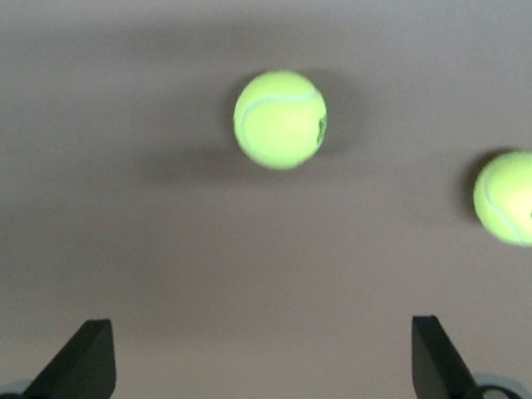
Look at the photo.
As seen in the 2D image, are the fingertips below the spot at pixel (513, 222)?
Yes.
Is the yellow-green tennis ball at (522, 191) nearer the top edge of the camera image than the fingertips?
Yes.
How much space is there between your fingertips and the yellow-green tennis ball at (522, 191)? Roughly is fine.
Around 0.25 m, I'd say.
